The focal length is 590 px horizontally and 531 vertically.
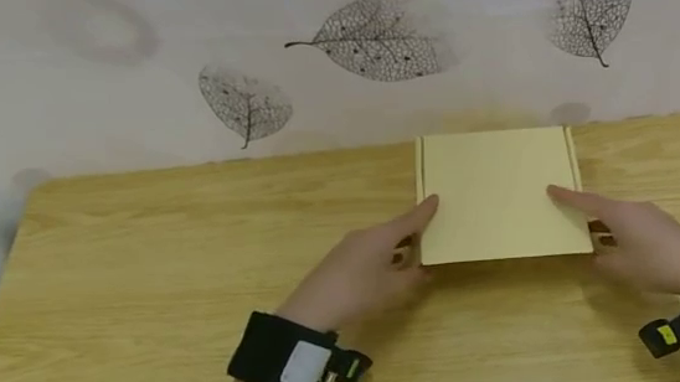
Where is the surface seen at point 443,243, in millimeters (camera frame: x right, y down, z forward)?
(84, 47, 495)

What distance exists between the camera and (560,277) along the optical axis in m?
0.504

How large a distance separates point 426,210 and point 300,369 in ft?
0.609

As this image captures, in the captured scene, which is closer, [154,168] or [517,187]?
[517,187]

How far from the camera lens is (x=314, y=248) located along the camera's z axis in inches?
23.91

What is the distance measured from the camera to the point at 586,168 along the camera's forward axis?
587 mm

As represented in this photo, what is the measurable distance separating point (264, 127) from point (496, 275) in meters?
0.287

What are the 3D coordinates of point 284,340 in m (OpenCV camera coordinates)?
(-0.037, 0.108, 0.397)

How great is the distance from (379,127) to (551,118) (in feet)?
0.598

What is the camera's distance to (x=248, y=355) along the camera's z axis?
40.6cm

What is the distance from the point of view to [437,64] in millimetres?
570

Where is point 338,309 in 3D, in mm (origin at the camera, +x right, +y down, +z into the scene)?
(-3, 92, 425)

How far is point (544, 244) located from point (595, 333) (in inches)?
3.93

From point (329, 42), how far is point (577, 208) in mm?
262

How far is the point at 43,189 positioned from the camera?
0.724 meters

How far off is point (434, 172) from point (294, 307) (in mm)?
202

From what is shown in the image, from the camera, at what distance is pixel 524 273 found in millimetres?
518

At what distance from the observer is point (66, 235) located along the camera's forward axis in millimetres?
664

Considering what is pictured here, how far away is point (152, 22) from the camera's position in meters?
0.545
